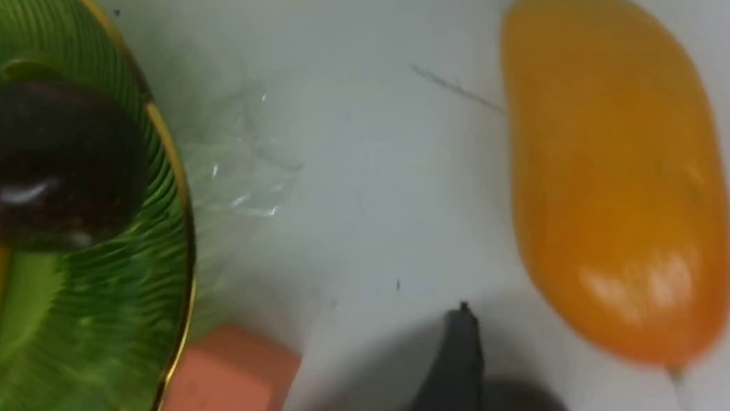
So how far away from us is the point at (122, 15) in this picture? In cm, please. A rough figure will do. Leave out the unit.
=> 26
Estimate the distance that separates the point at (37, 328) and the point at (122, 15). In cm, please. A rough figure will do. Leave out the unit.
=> 13
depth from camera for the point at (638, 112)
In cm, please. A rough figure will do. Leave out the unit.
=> 18
